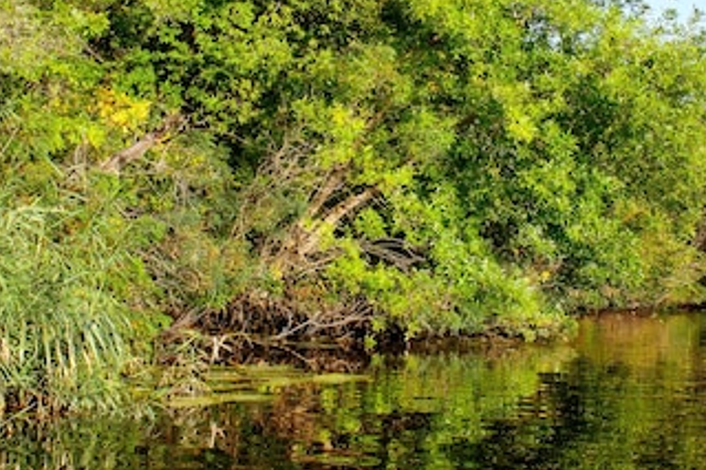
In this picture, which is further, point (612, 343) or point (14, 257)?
point (612, 343)

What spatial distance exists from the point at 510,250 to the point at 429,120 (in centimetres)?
457

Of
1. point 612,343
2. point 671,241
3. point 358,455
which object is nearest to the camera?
point 358,455

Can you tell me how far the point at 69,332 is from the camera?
16089 mm

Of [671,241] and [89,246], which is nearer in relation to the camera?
[89,246]

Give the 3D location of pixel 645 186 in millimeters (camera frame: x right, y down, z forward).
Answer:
(7493, -1239, 29838)

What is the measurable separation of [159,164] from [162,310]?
2797 millimetres

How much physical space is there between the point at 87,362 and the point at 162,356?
505 cm

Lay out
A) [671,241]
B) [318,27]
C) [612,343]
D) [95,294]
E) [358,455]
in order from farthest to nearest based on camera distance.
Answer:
1. [671,241]
2. [612,343]
3. [318,27]
4. [95,294]
5. [358,455]

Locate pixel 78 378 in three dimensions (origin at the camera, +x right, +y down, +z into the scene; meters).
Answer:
(-3.80, 1.97, 16.63)

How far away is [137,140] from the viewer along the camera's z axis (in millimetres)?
24450

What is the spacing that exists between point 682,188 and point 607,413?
12.6m

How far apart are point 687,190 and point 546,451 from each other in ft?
53.4

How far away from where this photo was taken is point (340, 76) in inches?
1000

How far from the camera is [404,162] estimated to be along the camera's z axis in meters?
28.3

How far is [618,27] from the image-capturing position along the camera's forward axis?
2775 cm

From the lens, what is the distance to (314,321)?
90.5 ft

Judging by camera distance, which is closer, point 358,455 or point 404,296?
point 358,455

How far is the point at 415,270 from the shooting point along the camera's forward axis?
27.0m

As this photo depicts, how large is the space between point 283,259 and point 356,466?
1335 centimetres

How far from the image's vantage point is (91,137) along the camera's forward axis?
21.3m

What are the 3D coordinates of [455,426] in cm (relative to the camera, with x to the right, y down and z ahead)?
(144, 268, 1667)

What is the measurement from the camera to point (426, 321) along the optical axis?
29641 mm
